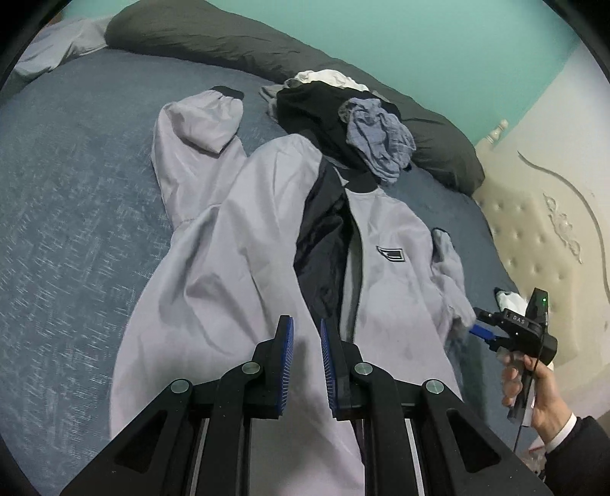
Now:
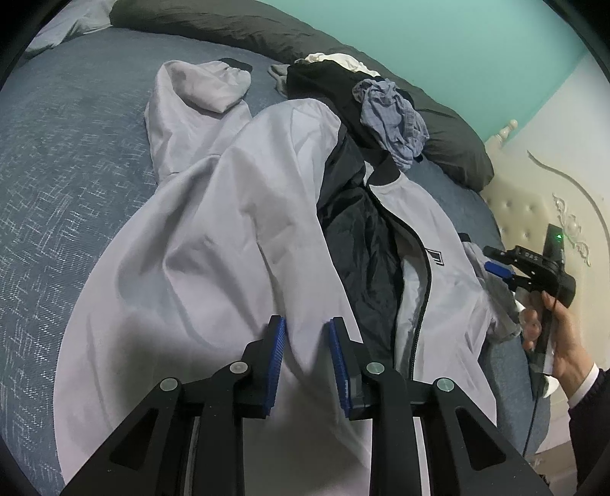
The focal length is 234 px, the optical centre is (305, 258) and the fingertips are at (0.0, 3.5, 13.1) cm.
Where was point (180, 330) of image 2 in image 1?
[202, 340]
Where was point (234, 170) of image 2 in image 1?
[231, 219]
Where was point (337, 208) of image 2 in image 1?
[319, 235]
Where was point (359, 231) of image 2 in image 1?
[338, 253]
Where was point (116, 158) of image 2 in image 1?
[133, 203]
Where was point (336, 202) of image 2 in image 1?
[319, 228]
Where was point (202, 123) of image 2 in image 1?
[201, 164]
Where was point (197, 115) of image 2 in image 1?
[196, 155]
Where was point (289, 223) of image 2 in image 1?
[269, 262]
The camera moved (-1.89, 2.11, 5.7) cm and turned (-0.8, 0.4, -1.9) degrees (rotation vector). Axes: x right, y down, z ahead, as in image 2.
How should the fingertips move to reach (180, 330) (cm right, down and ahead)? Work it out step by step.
Match in image 1: (202, 340)
Lens distortion: too large to triangulate
Depth ~ 11.2 cm
Right of the camera ~ -6.9 cm
Down from the camera ~ 4.0 cm
From the fingertips = (right, down, depth) - fingertips = (-6.9, 4.0, 11.2) - (0.0, 3.5, 13.1) = (-6.9, 0.5, -1.9) cm
Between the fingers? no
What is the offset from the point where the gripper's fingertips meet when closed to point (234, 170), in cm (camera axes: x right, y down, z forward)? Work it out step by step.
Match in image 1: (231, 219)
Lens distortion: too large to triangulate
Depth ~ 15.3 cm
Right of the camera ~ -5.0 cm
Down from the camera ~ -6.2 cm
From the fingertips = (right, down, depth) - fingertips = (-5.0, -6.2, 15.3) - (0.0, 3.5, 13.1) = (-5.0, -9.7, 2.2) cm
Between the fingers? no
